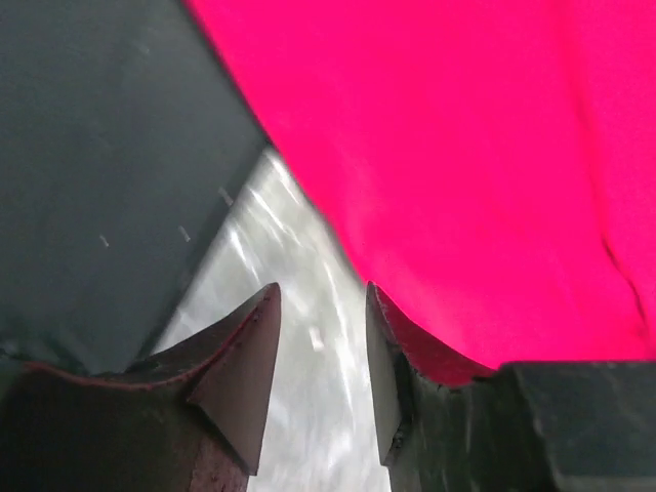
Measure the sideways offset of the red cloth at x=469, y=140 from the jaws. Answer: 7.3cm to the right, more or less.
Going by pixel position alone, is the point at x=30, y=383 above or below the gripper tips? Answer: The point at x=30, y=383 appears below the gripper tips in the photo.
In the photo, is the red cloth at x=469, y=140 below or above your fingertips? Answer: In the photo, the red cloth at x=469, y=140 is above the fingertips.
